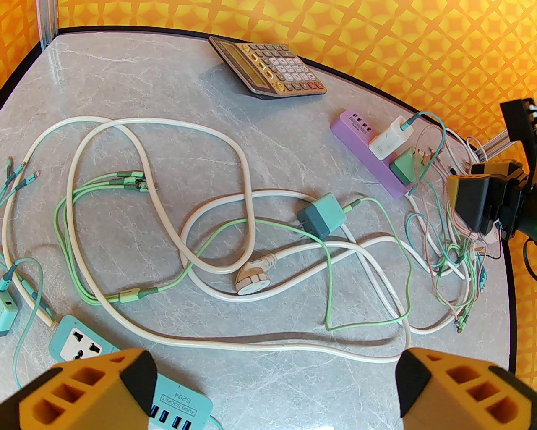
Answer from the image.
<question>Check which is nearer my gripper tips — the loose blue plug or the blue socket strip.</question>
<answer>blue socket strip</answer>
